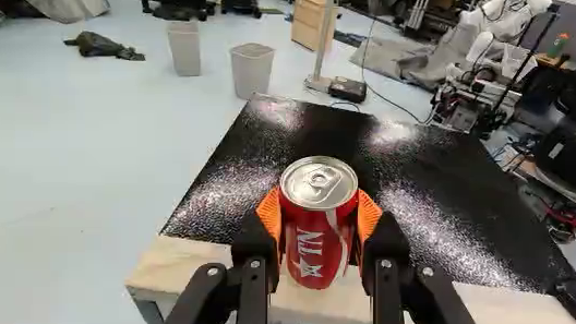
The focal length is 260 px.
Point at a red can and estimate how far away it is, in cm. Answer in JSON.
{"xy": [318, 184], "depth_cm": 19.5}
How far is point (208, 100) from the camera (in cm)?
202.0
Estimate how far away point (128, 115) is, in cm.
168.9
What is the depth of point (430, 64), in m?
2.985
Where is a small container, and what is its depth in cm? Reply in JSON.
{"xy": [184, 43], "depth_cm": 209.6}
